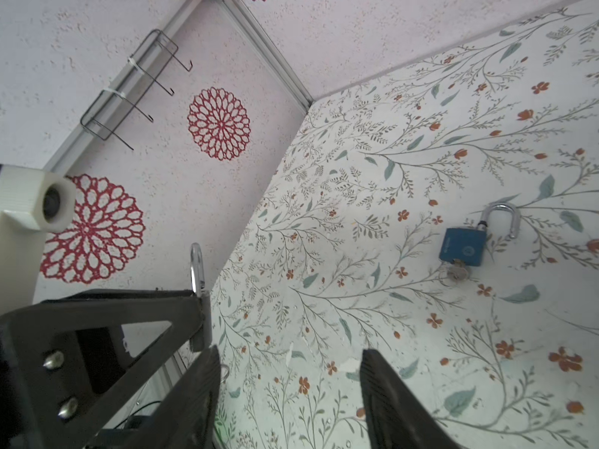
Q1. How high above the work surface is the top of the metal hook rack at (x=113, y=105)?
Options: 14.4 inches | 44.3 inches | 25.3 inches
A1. 14.4 inches

